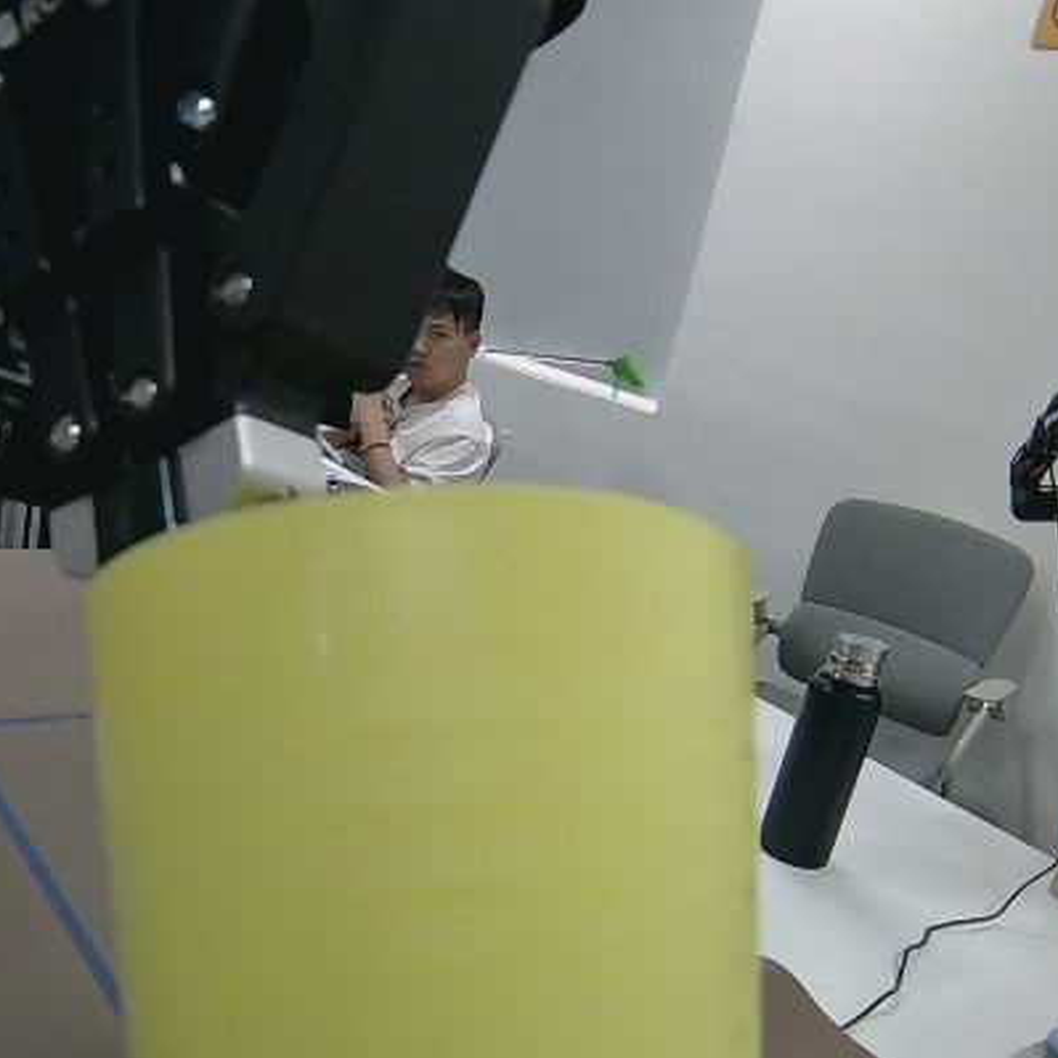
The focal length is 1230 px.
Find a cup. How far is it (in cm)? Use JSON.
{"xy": [438, 873], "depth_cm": 12.6}
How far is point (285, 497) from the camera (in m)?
0.18
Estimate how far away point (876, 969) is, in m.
1.04
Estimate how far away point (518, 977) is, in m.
0.13
